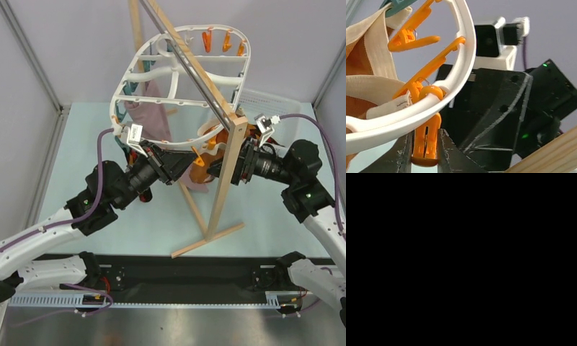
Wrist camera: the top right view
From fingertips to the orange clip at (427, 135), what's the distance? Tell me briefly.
Right now, the orange clip at (427, 135) is 11 millimetres from the gripper tips.
